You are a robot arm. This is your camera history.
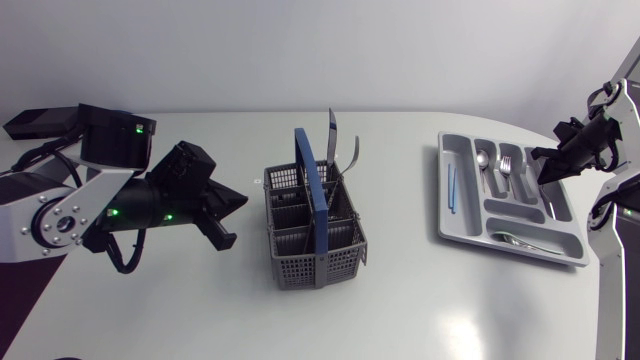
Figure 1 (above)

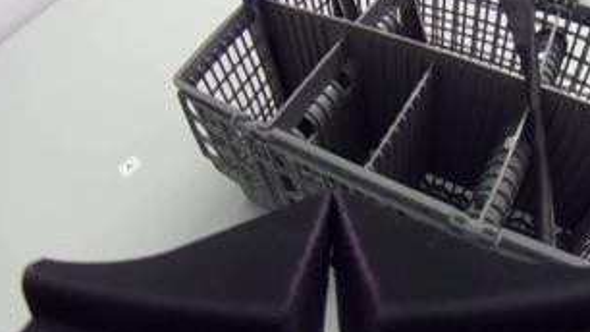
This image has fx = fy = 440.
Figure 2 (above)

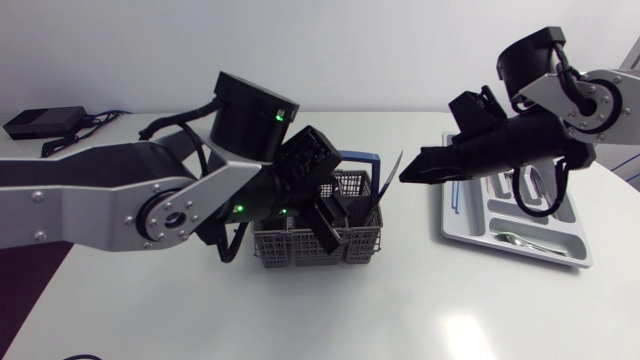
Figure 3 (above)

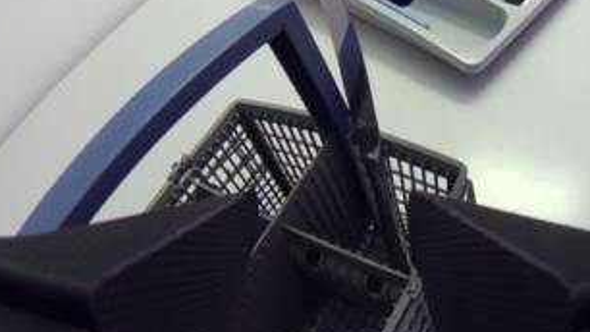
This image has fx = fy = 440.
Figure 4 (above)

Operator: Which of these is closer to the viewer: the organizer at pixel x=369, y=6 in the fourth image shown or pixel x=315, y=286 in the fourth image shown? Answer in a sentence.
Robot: Of the organizer at pixel x=369, y=6 in the fourth image shown and pixel x=315, y=286 in the fourth image shown, the shallower in depth is pixel x=315, y=286 in the fourth image shown.
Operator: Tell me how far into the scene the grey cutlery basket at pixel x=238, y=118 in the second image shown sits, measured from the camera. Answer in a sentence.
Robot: Relative to the camera, the grey cutlery basket at pixel x=238, y=118 in the second image shown sits at a depth of 19.1 centimeters.
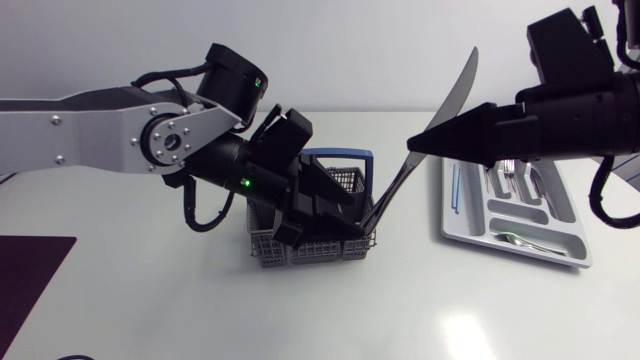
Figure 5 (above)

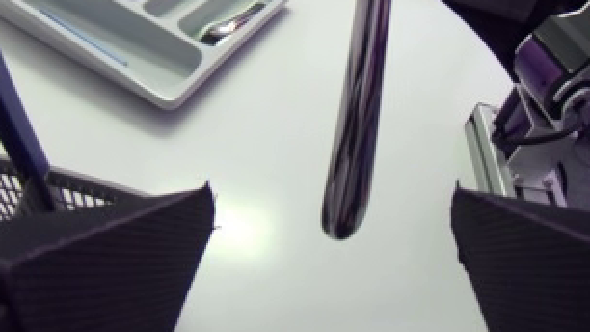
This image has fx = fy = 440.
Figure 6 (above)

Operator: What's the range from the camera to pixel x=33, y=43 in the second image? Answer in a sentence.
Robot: Along the camera's viewing axis, pixel x=33, y=43 in the second image is 49.4 centimeters out.
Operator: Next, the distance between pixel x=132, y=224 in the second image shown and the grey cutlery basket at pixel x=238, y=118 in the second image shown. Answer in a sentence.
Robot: From pixel x=132, y=224 in the second image shown to the grey cutlery basket at pixel x=238, y=118 in the second image shown it is 17.3 centimeters.
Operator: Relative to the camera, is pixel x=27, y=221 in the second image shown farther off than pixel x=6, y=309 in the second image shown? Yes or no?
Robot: yes
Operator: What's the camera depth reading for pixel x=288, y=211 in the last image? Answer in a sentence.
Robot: Pixel x=288, y=211 in the last image appears at a camera distance of 37.4 centimeters.
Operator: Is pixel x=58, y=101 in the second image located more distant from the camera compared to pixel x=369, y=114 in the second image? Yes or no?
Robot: yes
